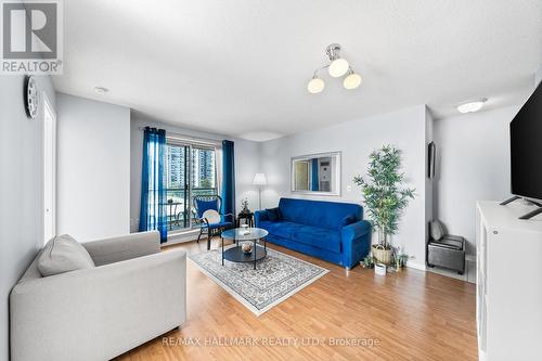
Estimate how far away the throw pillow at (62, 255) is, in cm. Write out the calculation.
Endpoints: (36, 267), (91, 257)
Actual span ≈ 38.7 cm
Apparent span = √((91 − 36)² + (267 − 257)²) = 56 px
Focal length ≈ 200 px
Depth = focal length × actual span / apparent span = 200 × 38.7 / 56 = 138.2 cm
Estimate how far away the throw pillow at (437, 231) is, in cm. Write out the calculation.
Endpoints: (435, 219), (437, 240)
Actual span ≈ 33.3 cm
Apparent span = √((437 − 435)² + (240 − 219)²) = 21 px
Depth = focal length × actual span / apparent span = 200 × 33.3 / 21 = 317.1 cm
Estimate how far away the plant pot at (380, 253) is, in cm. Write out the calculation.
Endpoints: (381, 244), (381, 263)
Actual span ≈ 28.5 cm
Apparent span = 263 − 244 = 19 px
Depth = focal length × actual span / apparent span = 200 × 28.5 / 19 = 300.0 cm
